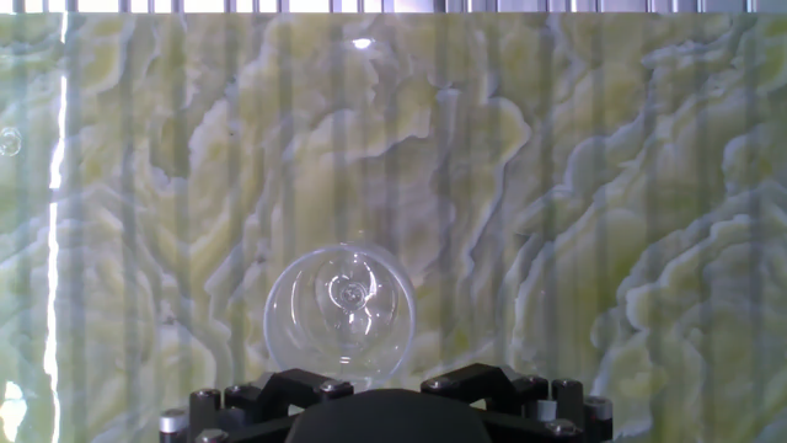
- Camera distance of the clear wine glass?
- 42.2 centimetres
